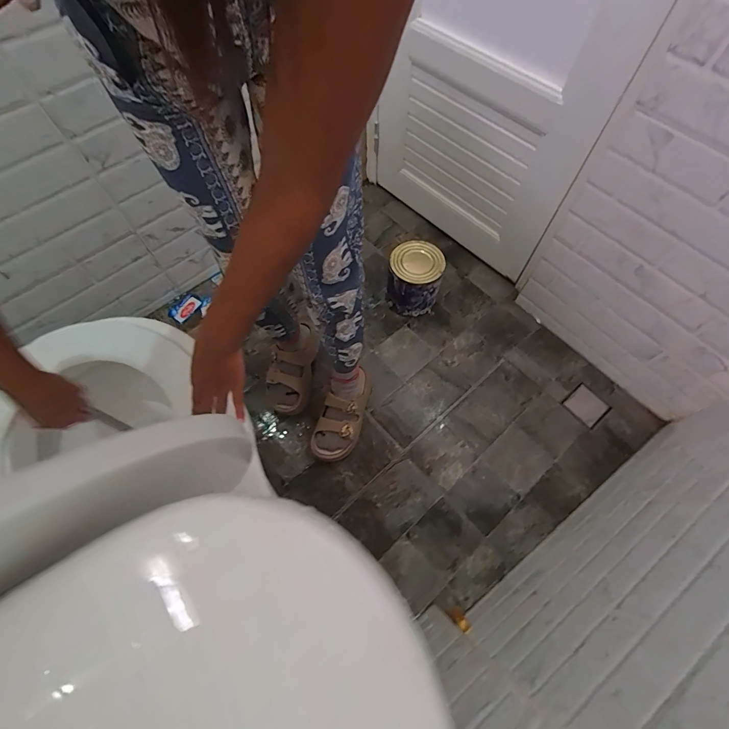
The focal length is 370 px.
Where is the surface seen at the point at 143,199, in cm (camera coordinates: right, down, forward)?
(-51.1, -38.1, 85.8)

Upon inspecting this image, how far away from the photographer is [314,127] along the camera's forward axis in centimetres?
26.5

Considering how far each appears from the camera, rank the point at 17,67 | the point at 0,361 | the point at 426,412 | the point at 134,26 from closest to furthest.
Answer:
the point at 134,26 → the point at 0,361 → the point at 17,67 → the point at 426,412

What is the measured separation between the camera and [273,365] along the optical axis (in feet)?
3.119

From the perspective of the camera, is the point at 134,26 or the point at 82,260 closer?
the point at 134,26

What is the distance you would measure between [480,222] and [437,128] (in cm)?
28.0

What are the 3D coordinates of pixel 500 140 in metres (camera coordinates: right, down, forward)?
(0.330, -0.546, 0.904)

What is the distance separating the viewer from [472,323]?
3.591ft

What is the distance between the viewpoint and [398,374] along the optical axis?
1.033 m

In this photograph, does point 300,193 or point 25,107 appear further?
point 25,107

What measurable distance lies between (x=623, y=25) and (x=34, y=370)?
3.206ft

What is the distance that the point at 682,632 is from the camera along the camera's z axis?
360 millimetres

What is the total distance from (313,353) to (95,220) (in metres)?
0.581

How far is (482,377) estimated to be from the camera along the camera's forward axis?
1.023m

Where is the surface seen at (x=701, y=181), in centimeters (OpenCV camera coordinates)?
(56.0, -30.4, 61.8)

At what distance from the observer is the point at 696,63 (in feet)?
1.745

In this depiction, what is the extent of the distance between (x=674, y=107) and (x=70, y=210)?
1.124m

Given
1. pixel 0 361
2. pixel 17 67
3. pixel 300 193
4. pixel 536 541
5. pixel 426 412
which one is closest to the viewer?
pixel 300 193

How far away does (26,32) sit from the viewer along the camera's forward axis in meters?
0.564

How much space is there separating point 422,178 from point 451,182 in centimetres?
11.1

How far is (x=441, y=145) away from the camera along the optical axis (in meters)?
1.045

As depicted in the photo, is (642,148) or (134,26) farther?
(642,148)

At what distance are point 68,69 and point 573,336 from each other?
47.74 inches
